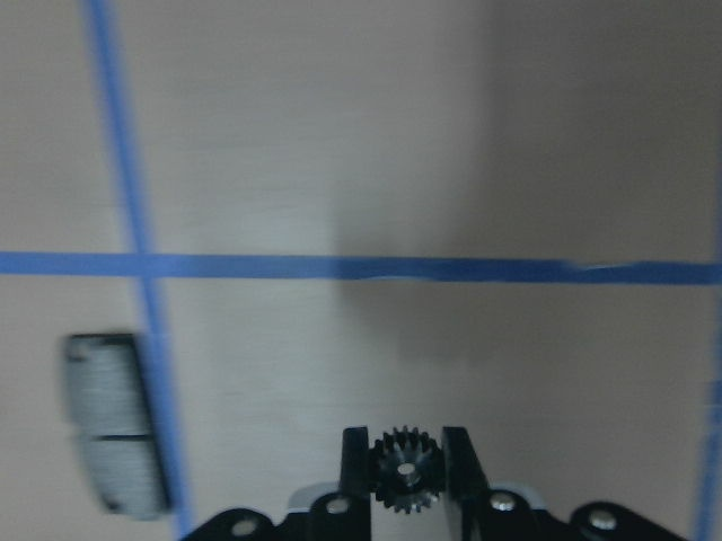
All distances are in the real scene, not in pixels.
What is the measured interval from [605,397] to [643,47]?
0.462 ft

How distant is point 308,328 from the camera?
22.3 cm

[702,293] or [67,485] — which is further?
[67,485]

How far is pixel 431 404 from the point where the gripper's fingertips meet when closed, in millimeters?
72

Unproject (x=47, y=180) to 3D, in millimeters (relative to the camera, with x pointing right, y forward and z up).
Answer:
(-129, 213, 37)

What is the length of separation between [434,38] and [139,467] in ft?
0.744

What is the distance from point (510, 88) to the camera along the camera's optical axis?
0.643 feet

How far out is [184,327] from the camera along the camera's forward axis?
0.741ft

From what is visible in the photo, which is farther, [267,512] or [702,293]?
[267,512]

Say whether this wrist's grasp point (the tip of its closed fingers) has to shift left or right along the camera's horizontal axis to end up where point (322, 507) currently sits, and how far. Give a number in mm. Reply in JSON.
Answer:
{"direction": "left", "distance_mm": 21}

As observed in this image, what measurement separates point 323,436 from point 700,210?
0.182m

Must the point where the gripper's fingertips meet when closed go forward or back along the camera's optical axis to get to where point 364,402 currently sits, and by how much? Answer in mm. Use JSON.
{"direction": "forward", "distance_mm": 71}

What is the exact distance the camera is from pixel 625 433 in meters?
0.230

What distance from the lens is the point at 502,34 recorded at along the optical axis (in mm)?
191

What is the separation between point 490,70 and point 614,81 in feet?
0.151

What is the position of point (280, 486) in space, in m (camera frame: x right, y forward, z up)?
(-0.039, 0.243, -0.099)

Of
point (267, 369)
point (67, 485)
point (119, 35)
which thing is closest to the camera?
point (119, 35)

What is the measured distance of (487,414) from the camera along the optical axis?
0.230 meters

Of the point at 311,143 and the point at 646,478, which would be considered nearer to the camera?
the point at 311,143

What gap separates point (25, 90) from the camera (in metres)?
0.204

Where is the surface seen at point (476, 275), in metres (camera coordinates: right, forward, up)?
(0.046, 0.215, -0.001)

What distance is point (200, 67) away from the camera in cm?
19.9

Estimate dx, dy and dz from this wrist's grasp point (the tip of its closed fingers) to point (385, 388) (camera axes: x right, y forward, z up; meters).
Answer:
(-0.003, 0.069, 0.007)

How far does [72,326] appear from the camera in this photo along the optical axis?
0.228m

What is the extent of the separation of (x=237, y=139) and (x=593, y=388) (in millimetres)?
181

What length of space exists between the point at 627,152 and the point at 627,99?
1.9cm

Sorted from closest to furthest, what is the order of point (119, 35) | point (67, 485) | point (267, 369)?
point (119, 35), point (267, 369), point (67, 485)
